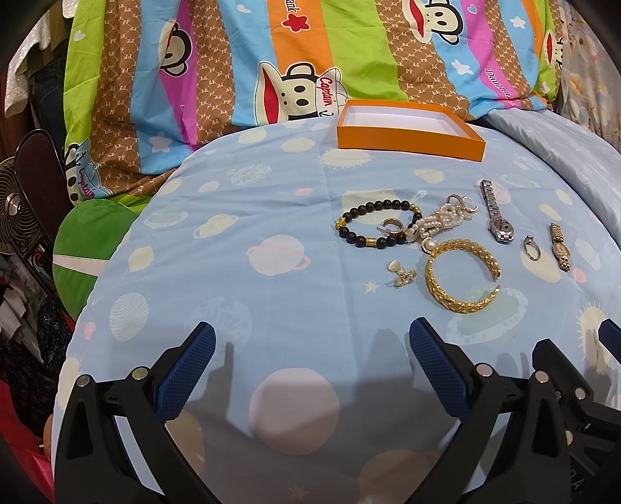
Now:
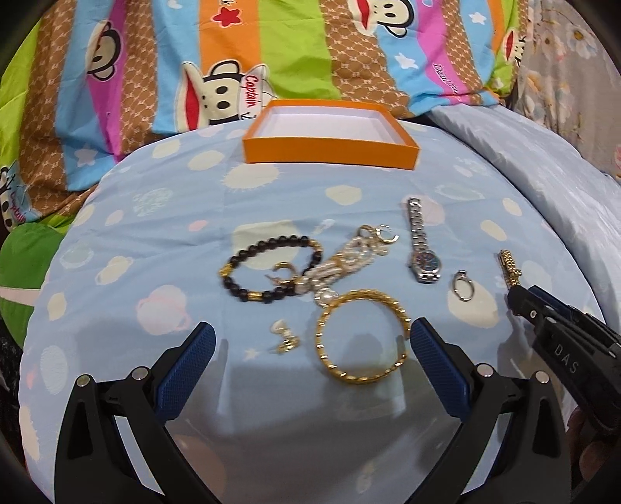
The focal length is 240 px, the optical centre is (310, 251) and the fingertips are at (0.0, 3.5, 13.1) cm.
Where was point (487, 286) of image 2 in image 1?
[548, 252]
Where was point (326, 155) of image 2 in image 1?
[408, 145]
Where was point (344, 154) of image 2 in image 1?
[424, 144]
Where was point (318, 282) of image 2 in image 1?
[424, 231]
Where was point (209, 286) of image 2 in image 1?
[325, 236]
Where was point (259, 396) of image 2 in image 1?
[381, 322]
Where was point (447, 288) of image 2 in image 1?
[520, 249]
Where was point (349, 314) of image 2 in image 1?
[449, 259]
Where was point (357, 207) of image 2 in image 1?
[442, 184]
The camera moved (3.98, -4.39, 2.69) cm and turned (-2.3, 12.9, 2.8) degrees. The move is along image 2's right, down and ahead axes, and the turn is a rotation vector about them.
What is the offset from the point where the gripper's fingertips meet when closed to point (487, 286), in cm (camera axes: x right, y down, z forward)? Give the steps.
Same point in image 1: (548, 252)
Lens distortion: too large to triangulate
Depth by eye ~ 15.3 cm
Right of the camera ~ 14.2 cm
Down from the camera ~ 2.8 cm
From the fingertips = (right, down, depth) - fingertips = (14.2, 2.8, 15.3) - (0.0, 3.5, 13.1) = (14.2, -0.7, 2.2) cm
Would closing now pinch that exact spot? no
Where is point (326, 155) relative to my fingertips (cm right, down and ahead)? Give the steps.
Same point in image 1: (408, 145)
Lens distortion: too large to triangulate
Depth by eye ~ 25.5 cm
Right of the camera ~ 1.8 cm
Down from the camera ~ -10.9 cm
From the fingertips = (right, down, depth) - fingertips = (1.8, -10.9, 25.5) - (0.0, 3.5, 13.1) = (1.8, -14.4, 12.4) cm
Would closing now pinch that exact spot? no
